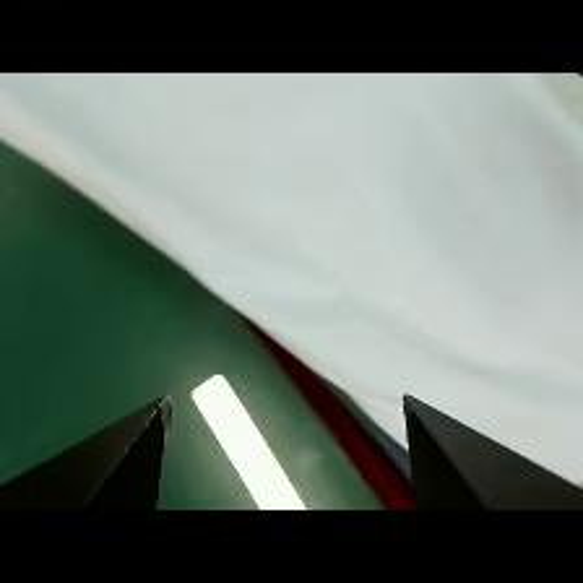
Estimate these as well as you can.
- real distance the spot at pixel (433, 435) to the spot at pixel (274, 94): 32.0 cm.
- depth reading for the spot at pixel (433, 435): 13.7 cm.
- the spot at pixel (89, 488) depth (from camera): 11.4 cm.
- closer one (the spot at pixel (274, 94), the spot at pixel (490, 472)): The spot at pixel (490, 472).
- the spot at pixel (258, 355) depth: 42.6 cm.
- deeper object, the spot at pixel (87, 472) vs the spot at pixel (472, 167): The spot at pixel (472, 167).
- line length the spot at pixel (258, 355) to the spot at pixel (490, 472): 31.2 cm.
